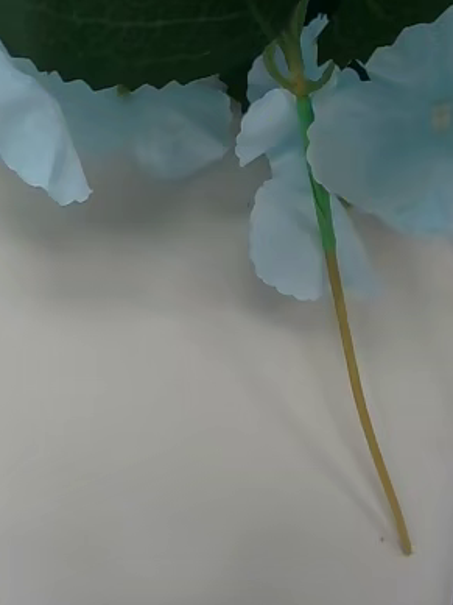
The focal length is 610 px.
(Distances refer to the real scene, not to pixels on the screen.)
How far do you reckon the spot at pixel (162, 389) is from the spot at pixel (31, 590)? Answer in a sentence. -> It's about 82 mm.
How far do you reckon the spot at pixel (204, 254) is from the spot at pixel (123, 320)? Answer in a sentence. -> It's about 35 mm.
How far do you reckon the spot at pixel (324, 153) is from the spot at pixel (186, 482)? Answer in a sentence. -> It's about 132 mm.
